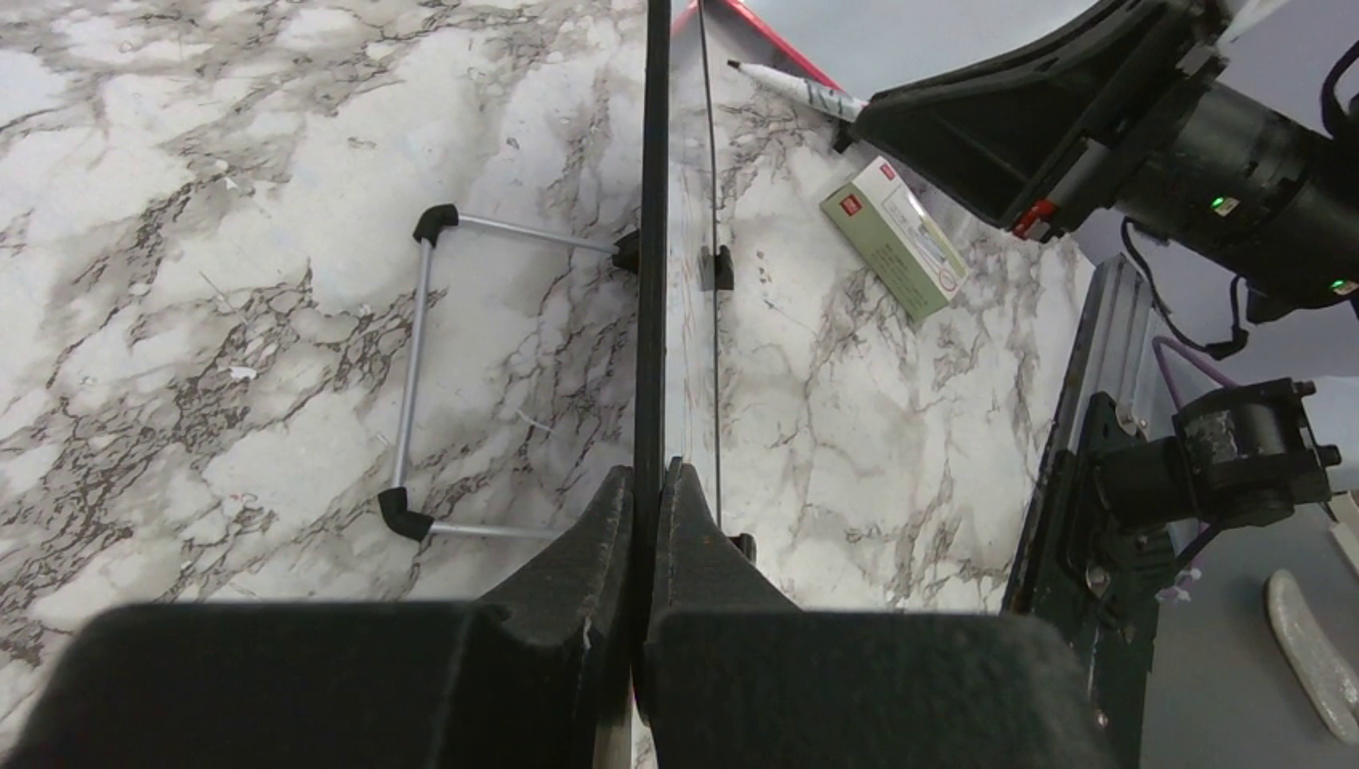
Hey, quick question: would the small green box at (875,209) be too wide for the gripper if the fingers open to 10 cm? nope
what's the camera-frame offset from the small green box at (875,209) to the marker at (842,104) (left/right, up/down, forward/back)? 5.8 cm to the left, 0.7 cm up and 15.6 cm back
